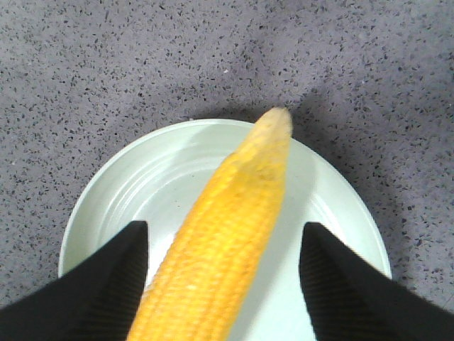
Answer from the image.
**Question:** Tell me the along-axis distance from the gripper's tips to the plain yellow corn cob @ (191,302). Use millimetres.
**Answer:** 19 millimetres

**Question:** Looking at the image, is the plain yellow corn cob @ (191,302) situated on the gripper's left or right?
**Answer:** Left

